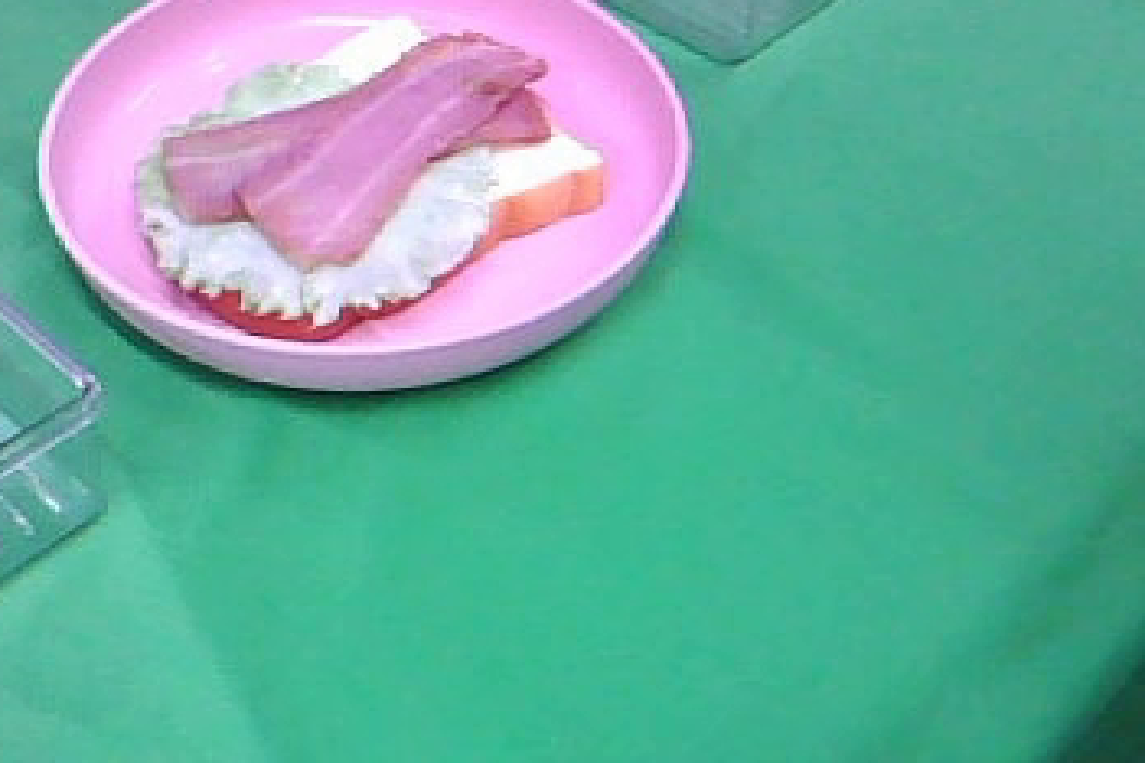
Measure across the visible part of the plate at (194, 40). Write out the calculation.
Physical size ~ 20.7 cm
Edges: (40, 167), (686, 167)
Size in pixels = 686 - 40 = 646 px
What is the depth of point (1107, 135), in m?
0.573
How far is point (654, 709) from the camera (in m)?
0.419
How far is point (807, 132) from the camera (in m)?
0.575
